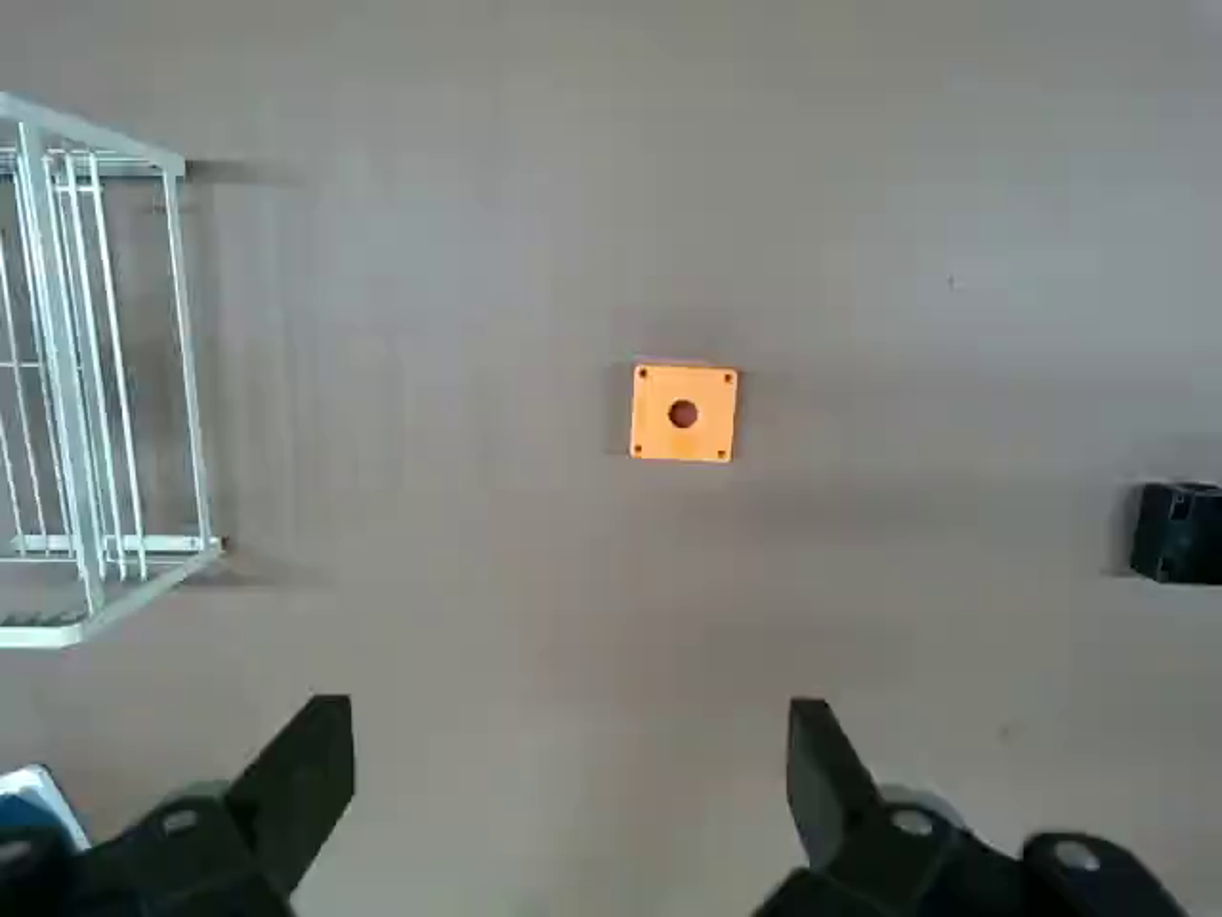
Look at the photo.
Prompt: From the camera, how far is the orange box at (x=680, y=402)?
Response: Roughly 56.7 centimetres.

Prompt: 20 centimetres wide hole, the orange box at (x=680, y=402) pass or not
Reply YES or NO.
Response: YES

